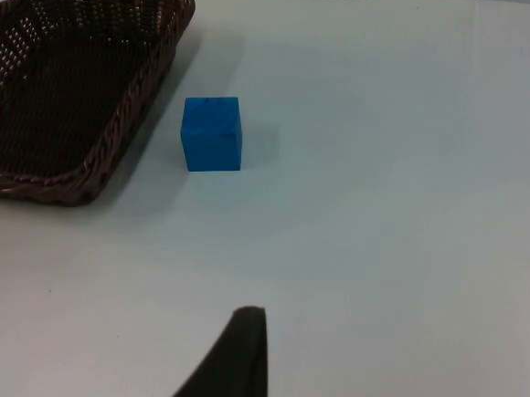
Quick check: is the small blue cube seen at (212, 125) less than 5 in wide?
A. No
B. Yes
B.
Someone wants to drag the small blue cube seen at (212, 125) to the brown wicker basket seen at (88, 43). Do they drag it right or left in the picture?
A. left
B. right
A.
In the image, should the small blue cube seen at (212, 125) move up or down to reach the brown wicker basket seen at (88, 43)?
A. down
B. up
B.
